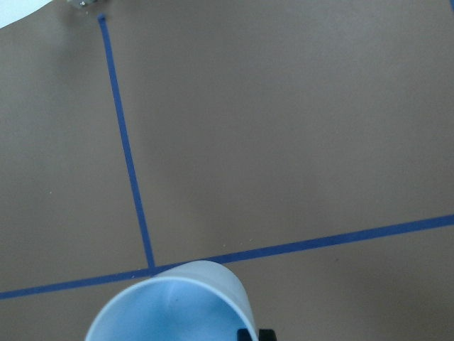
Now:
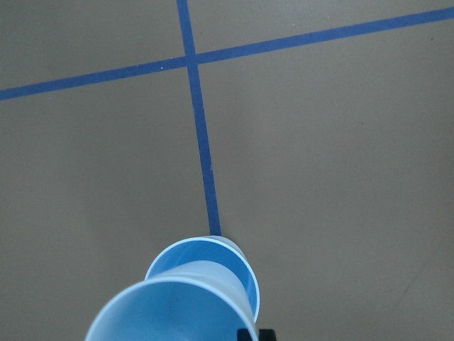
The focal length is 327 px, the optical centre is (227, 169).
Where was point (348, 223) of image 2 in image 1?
out of view
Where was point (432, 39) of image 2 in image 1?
[331, 261]
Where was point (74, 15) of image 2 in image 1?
[70, 234]
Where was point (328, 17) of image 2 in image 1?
[246, 240]
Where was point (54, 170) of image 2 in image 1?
out of view
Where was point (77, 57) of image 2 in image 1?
[74, 266]
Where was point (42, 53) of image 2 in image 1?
[52, 262]
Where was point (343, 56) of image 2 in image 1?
[259, 273]
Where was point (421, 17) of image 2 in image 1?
[320, 241]
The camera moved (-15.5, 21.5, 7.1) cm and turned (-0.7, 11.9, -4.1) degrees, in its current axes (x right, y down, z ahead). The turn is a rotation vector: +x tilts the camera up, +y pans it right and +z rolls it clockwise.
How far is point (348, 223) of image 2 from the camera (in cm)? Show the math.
In image 1: out of view, so can't triangulate
Estimated depth ≈ 29.0 cm
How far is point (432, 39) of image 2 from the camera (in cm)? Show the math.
In image 1: (331, 261)
Lens distortion: small
Corrected for the turn = (331, 261) rotated by (0.7, -11.9, 4.1) degrees = (253, 258)
Shift in y = 258 − 39 = 219 px
Pixels from centre = 258 − 169 = 89 px
Depth = (focal length × move down − pixels from centre × move ahead) ÷ shift = (327 × 21.5 − 89 × 7.1) ÷ 219 = (7030.5 − 631.9) ÷ 219 = 6398.6 ÷ 219 = 29.2 cm
